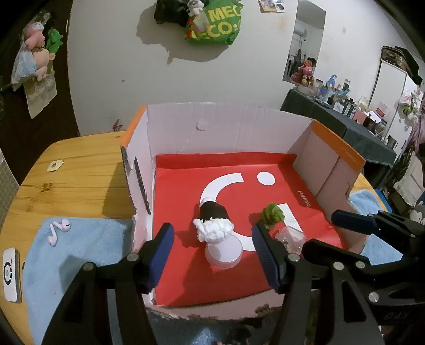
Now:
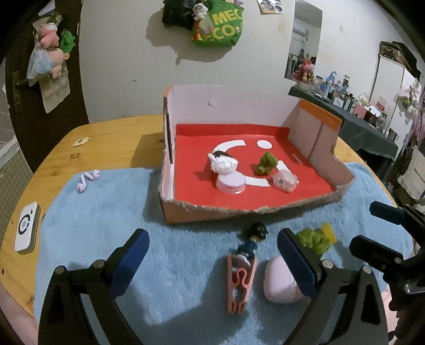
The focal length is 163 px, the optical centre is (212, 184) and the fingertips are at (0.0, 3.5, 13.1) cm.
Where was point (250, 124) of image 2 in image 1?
[249, 151]
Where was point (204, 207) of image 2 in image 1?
[187, 319]
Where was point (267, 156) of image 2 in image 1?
[271, 212]
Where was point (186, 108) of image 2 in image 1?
[167, 133]
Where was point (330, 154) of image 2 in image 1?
[344, 198]
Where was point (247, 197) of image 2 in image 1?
[244, 270]
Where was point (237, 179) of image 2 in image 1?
[231, 250]
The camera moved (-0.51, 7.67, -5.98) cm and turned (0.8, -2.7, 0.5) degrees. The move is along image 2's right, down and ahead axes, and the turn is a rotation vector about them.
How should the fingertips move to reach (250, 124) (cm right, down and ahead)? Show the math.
Match in image 1: (249, 151)
Lens distortion: too large to triangulate
Depth by eye ≈ 32.6 cm
Right of the camera ≈ 8.1 cm
Down from the camera ≈ -12.9 cm
Offset = (right, down, depth) - fingertips = (8.1, -12.9, 32.6) - (0.0, 3.5, 13.1) = (8.1, -16.4, 19.5) cm
Would closing now pinch that exact spot? no
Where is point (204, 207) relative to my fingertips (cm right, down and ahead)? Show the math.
Match in image 1: (187, 319)
Lens distortion: too large to triangulate
Depth by eye ≈ 14.4 cm
Right of the camera = (x - centre x) · depth / focal length = (204 - 212) · 14.4 / 163 = -0.7 cm
Down from the camera = (y - centre y) · depth / focal length = (207 - 184) · 14.4 / 163 = 2.0 cm
Offset = (right, down, depth) - fingertips = (-0.7, 2.0, 14.4) - (0.0, 3.5, 13.1) = (-0.7, -1.5, 1.3) cm
Would closing now pinch that exact spot? no
